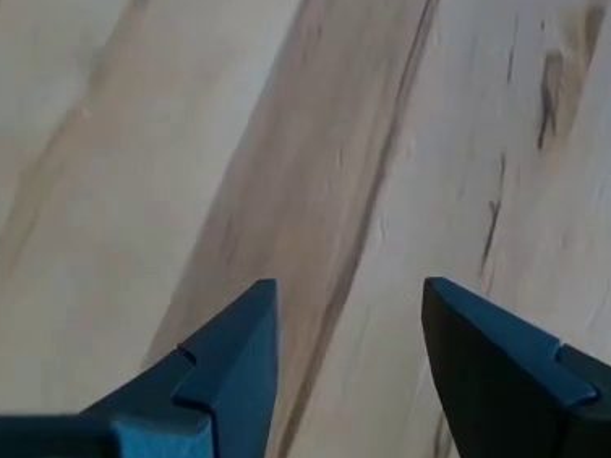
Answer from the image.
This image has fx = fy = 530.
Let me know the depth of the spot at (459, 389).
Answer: 8.6 cm
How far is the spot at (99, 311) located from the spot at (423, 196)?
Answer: 9.4 cm
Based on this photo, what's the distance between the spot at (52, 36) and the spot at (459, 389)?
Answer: 15.0 cm
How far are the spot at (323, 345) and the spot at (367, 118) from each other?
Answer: 6.5 cm
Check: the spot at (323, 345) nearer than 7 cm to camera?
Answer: No
